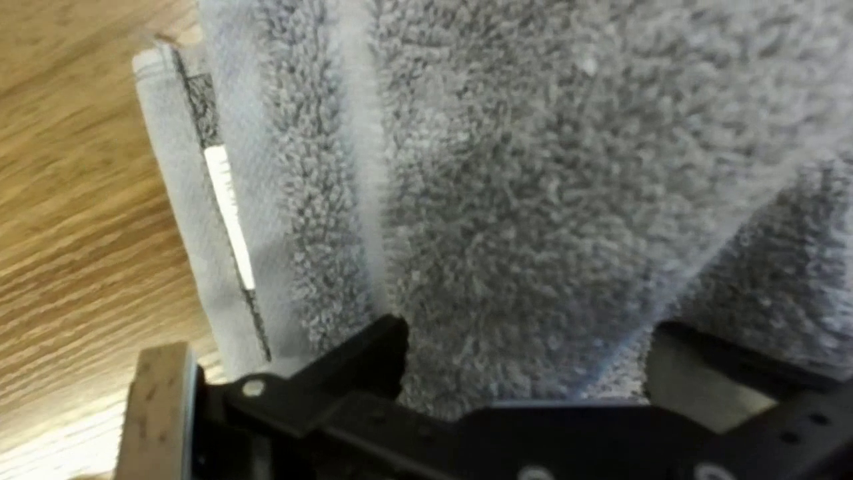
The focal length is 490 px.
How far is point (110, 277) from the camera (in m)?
0.151
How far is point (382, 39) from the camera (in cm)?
12.1
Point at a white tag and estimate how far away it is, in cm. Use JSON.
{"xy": [214, 152], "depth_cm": 13.6}
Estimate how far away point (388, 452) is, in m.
0.080
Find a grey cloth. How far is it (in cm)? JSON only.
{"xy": [173, 77], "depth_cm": 13.2}
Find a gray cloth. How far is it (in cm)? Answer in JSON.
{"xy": [540, 172], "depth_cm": 11.7}
